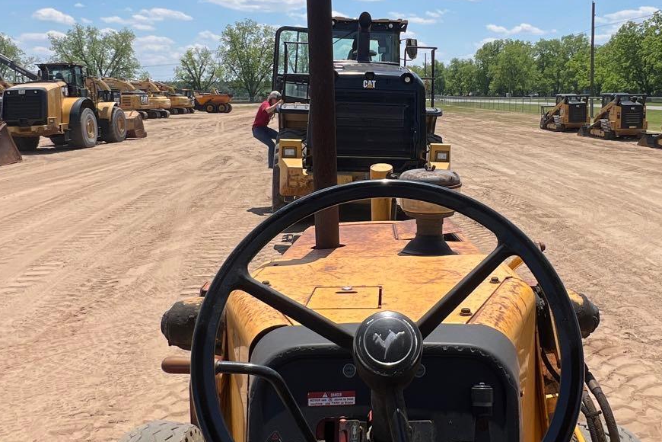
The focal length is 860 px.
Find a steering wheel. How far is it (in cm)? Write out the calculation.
Location: (386, 378)
Opposite edges: (191, 357), (580, 402)
Apparent span = sqrt((580 - 191)^2 + (402 - 357)^2) = 392 px
Physical span: about 41.0 cm
Distance = focal length * physical span / apparent span = 860 * 41.0 / 392 = 89.9 cm
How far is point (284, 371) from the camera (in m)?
0.969
